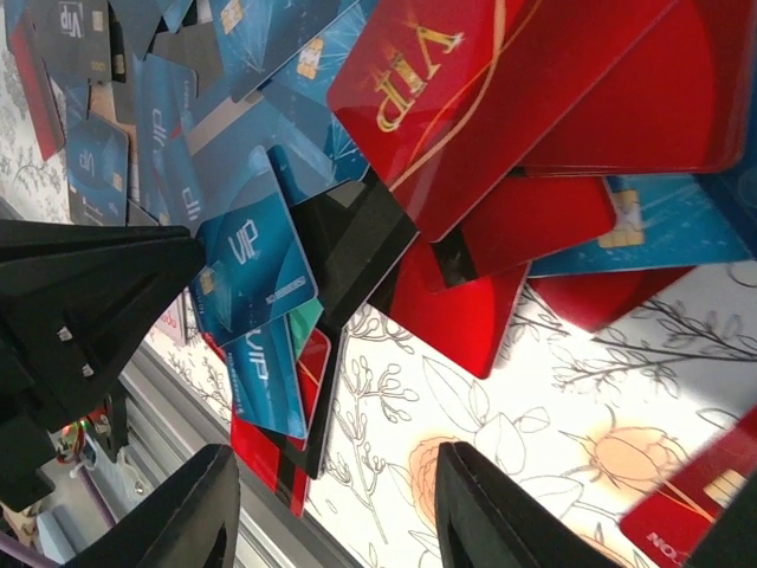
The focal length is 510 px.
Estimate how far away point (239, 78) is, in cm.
17.1
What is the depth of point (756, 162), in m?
0.083
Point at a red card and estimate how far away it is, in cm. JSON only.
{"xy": [461, 79], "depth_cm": 11.2}
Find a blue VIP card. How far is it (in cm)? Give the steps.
Pixel: (674, 231)
Endpoints: (633, 177), (640, 269)
Span in pixels = sqrt((640 - 633)^2 + (269 - 177)^2) = 92 px
True span: about 1.8 cm
Distance from the camera = focal length * true span / span in pixels = 510 * 1.8 / 92 = 10.0 cm
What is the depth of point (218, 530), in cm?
8.2
